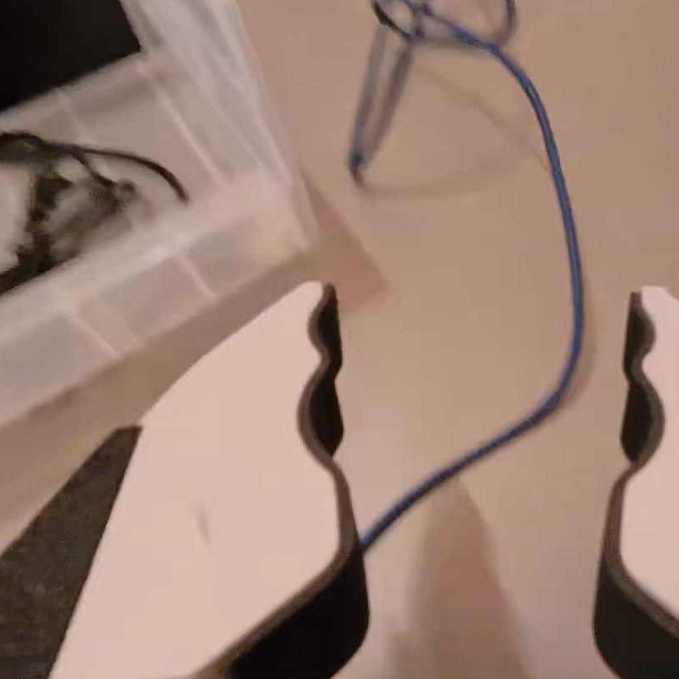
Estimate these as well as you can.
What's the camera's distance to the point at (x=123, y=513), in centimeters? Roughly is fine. 8 centimeters
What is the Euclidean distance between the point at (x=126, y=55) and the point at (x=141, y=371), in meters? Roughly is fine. 0.15 meters
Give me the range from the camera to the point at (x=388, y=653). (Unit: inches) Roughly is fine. 7 inches
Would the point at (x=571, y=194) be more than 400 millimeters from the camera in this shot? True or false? false
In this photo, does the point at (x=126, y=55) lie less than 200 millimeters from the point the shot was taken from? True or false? false
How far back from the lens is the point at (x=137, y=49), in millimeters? 322 millimeters
